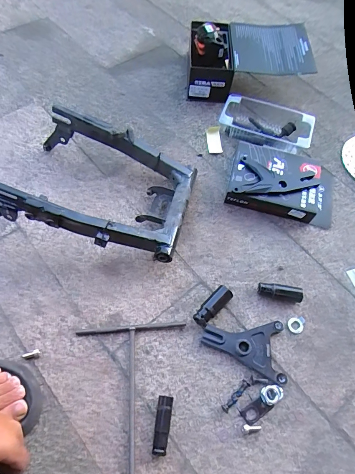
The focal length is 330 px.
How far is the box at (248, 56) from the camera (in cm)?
80.8
